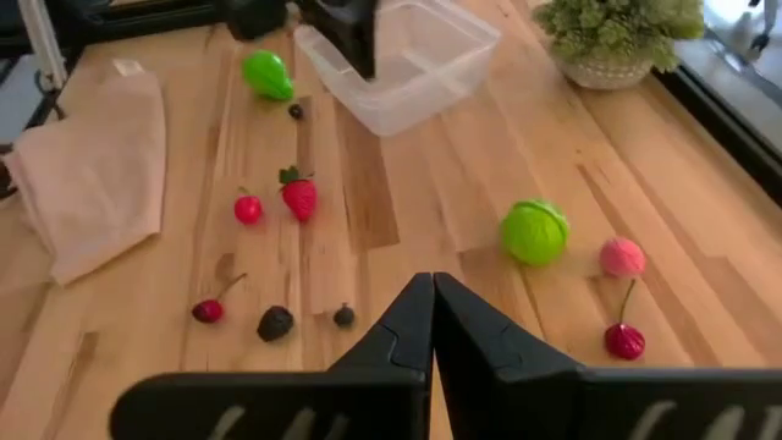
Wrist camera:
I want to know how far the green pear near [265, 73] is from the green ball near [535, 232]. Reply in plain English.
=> I get 0.342 m.
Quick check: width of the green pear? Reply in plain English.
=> roughly 0.046 m
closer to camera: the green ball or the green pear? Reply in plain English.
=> The green ball is the nearer one.
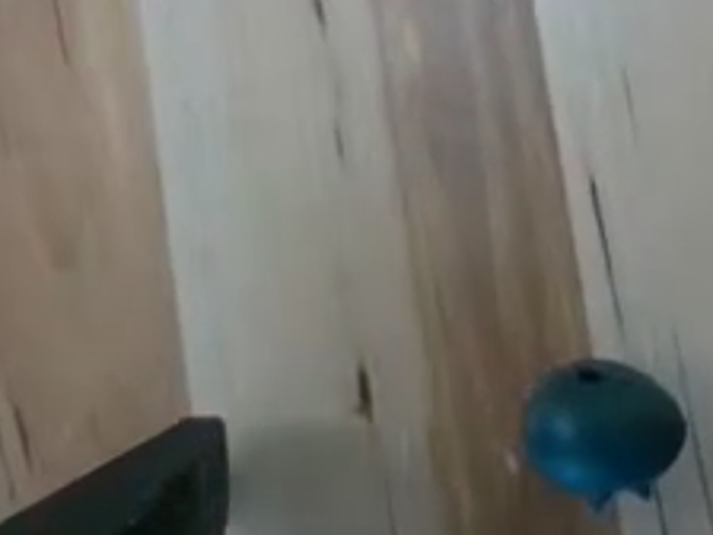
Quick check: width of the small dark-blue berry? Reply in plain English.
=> roughly 0.016 m
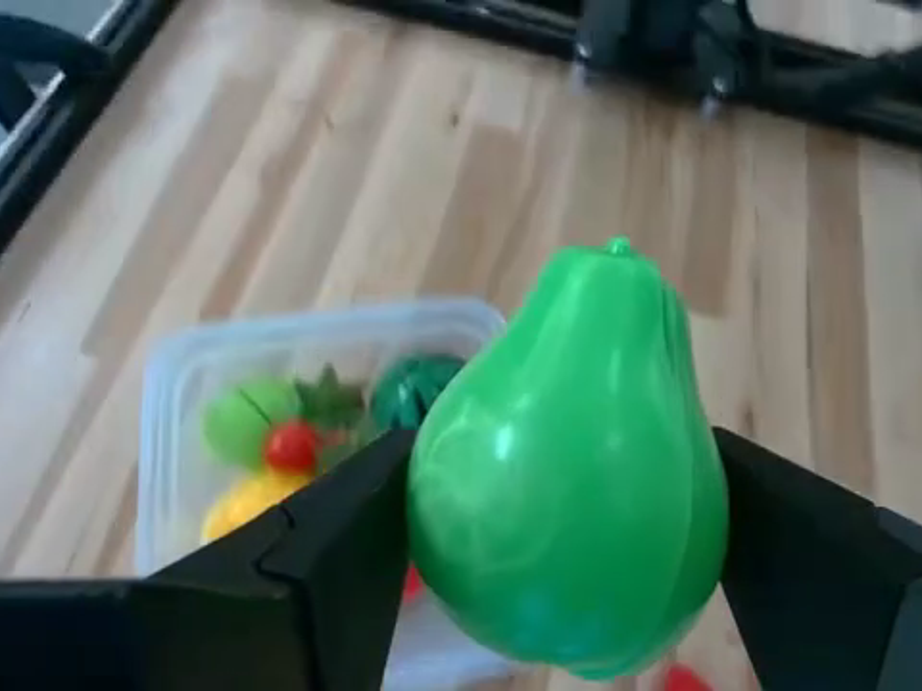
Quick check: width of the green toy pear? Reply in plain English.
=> roughly 0.045 m
